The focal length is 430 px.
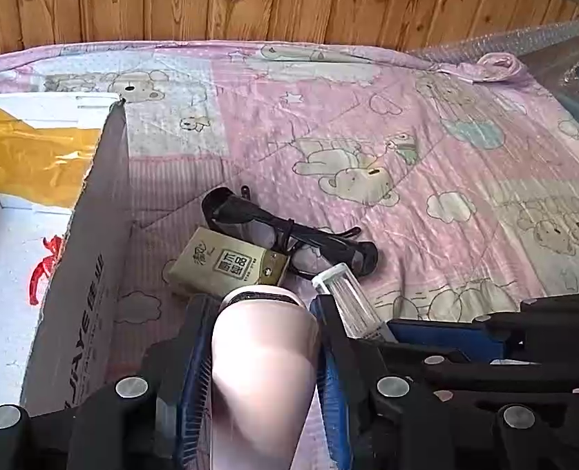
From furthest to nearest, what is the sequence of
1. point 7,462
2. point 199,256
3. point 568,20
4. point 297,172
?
point 568,20 → point 297,172 → point 199,256 → point 7,462

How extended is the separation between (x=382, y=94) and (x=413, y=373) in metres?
0.51

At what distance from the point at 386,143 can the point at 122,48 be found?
0.38 metres

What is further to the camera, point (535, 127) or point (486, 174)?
point (535, 127)

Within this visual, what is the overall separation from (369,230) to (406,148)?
0.15 metres

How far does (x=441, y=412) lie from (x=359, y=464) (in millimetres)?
18

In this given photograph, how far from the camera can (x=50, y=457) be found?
6.1cm

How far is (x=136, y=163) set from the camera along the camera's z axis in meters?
0.39

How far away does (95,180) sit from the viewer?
0.21m

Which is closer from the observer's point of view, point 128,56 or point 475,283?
point 475,283

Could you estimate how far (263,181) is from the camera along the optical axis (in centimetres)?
40.3

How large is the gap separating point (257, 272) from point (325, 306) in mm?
186

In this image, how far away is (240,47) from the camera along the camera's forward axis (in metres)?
0.56

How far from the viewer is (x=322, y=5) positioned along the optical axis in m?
0.56

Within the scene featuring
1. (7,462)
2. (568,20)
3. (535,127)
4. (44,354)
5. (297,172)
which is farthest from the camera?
(568,20)

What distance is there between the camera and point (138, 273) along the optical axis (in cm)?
30.9

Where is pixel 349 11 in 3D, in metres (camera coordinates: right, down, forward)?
(0.096, -0.338, 0.578)

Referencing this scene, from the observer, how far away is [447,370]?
0.12 meters

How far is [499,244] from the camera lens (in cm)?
39.9

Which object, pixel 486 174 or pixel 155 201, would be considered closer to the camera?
pixel 155 201

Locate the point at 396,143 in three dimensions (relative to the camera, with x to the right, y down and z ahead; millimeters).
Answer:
(126, -106, 480)

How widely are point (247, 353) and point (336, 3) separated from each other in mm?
607

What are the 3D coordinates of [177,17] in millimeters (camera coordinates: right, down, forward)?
(-154, -302, 521)
